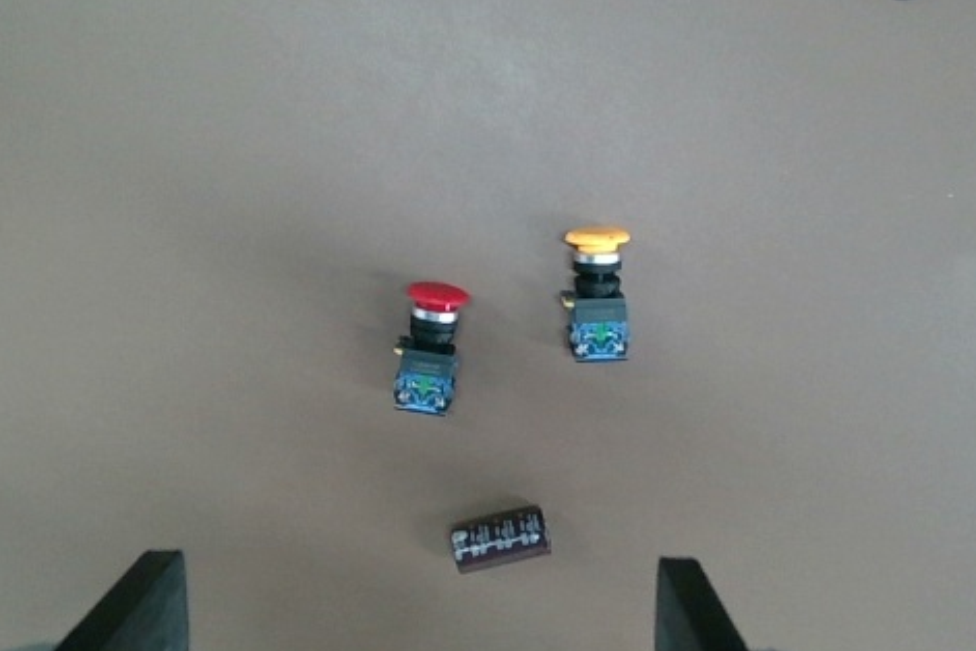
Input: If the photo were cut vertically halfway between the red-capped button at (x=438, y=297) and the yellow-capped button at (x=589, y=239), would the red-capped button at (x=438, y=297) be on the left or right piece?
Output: left
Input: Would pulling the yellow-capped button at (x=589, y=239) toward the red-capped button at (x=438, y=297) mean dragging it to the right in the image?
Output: no
